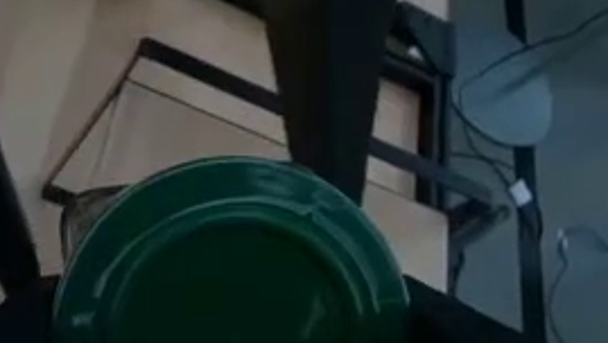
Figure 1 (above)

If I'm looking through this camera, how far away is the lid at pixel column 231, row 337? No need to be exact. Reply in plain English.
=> That's 9 cm.
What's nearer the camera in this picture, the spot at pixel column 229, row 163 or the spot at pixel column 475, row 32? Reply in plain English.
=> The spot at pixel column 229, row 163, by the look of it.
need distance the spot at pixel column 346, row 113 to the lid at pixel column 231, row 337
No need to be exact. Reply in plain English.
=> That's roughly 6 cm.
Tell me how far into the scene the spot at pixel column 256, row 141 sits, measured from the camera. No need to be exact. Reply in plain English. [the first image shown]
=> The depth is 38 cm.
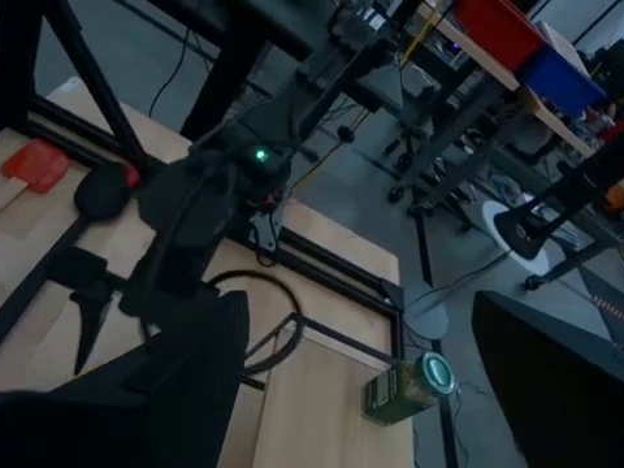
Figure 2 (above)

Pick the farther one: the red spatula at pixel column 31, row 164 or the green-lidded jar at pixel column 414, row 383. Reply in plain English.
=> The red spatula is deeper.
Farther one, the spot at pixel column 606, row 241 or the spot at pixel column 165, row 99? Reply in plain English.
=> The spot at pixel column 606, row 241.
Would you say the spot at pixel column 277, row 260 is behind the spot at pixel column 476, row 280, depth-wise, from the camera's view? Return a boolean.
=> false
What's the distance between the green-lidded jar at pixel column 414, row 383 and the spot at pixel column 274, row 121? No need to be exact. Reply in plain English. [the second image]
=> Roughly 30 cm.
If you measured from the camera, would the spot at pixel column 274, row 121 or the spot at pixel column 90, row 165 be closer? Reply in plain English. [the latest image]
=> The spot at pixel column 274, row 121, I think.
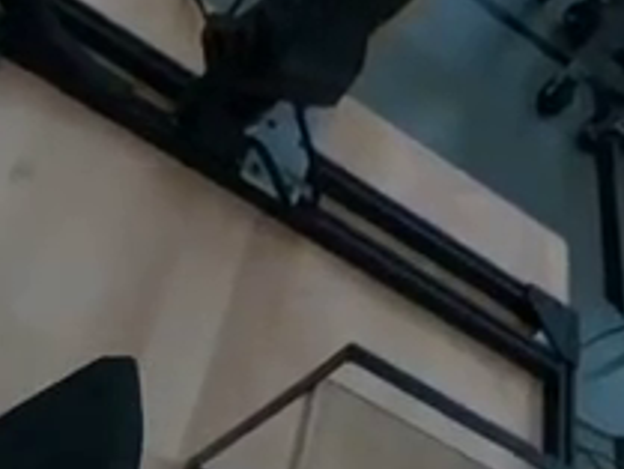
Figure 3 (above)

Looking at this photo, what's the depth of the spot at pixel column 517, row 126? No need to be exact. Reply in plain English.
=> Approximately 256 cm.
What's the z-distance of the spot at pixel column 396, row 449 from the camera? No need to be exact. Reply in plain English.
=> Around 51 cm.
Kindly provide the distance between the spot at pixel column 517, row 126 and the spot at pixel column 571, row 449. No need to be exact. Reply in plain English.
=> About 186 cm apart.
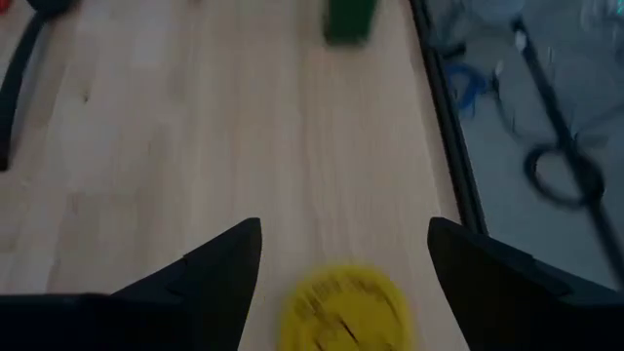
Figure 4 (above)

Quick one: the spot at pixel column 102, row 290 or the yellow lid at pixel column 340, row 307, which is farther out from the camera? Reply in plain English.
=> Probably the spot at pixel column 102, row 290.
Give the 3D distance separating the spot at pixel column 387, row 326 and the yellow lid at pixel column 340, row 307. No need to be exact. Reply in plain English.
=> Best guess: 3 cm.
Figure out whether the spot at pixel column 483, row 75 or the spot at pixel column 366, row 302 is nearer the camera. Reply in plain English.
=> The spot at pixel column 366, row 302 is closest.
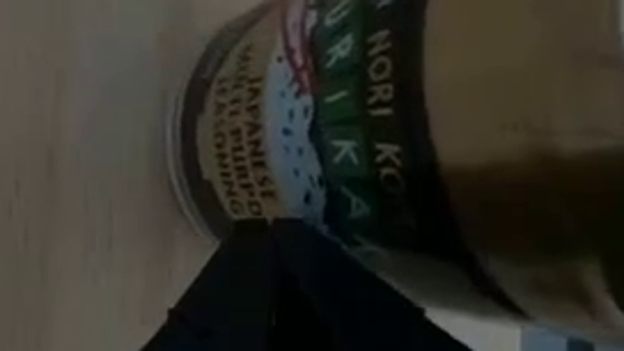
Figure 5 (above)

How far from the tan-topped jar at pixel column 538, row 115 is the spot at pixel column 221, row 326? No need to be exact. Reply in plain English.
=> Looks like 4 cm.
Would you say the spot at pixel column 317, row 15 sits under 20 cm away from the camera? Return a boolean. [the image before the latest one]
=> false
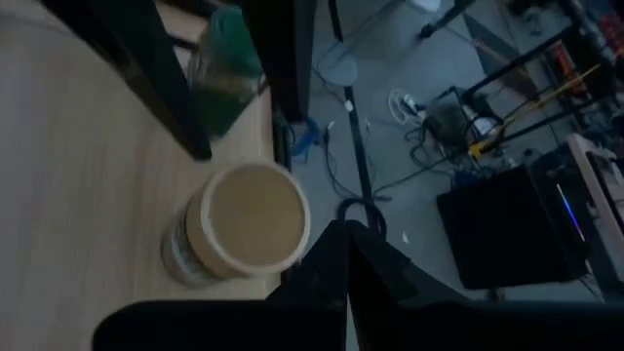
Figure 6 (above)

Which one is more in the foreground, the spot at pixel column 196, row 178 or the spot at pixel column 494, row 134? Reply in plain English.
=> That would be the spot at pixel column 196, row 178.
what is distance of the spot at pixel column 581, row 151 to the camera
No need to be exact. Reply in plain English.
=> Depth: 157 cm.
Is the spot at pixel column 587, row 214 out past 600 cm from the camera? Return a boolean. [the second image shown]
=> false
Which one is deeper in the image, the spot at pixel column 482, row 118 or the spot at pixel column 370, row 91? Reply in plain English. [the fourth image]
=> The spot at pixel column 482, row 118 is the more distant one.
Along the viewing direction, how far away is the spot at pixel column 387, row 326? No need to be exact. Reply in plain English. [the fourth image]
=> Maybe 19 cm.
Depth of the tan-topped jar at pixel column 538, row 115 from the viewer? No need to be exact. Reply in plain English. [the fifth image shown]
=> That's 8 cm.
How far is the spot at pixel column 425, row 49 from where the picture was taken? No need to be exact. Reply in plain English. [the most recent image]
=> I'd say 272 cm.
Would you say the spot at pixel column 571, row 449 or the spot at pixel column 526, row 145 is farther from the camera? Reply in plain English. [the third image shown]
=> The spot at pixel column 526, row 145 is deeper.
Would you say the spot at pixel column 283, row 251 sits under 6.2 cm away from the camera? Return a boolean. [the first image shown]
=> false
